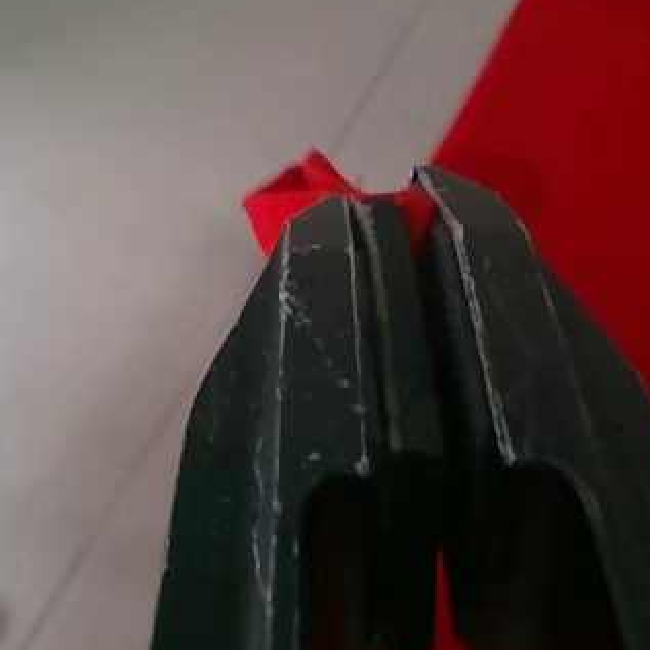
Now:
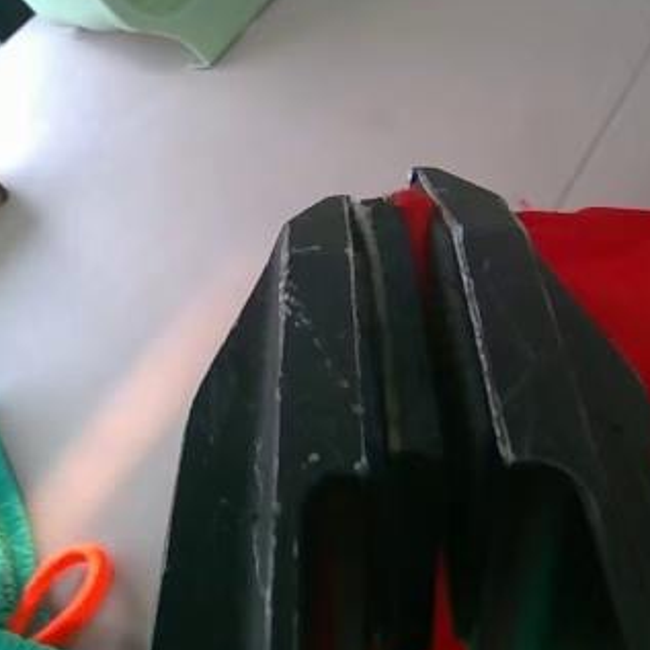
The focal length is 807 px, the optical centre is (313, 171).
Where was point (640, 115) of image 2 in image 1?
hidden
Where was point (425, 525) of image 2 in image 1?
on the gripper
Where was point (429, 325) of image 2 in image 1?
on the gripper
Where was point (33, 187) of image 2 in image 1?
out of view
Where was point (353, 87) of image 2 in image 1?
[29, 153]
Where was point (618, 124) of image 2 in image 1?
hidden
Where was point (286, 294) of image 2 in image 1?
on the gripper
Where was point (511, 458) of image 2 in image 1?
on the gripper
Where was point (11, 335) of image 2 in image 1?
out of view
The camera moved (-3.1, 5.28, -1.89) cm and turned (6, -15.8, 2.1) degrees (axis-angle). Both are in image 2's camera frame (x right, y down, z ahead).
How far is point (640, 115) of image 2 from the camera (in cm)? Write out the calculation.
Match in image 1: hidden, so can't triangulate
Depth: about 20.8 cm
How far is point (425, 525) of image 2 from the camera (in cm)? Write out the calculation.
Match in image 1: it moves with the camera, so can't triangulate
Depth: about 6.0 cm
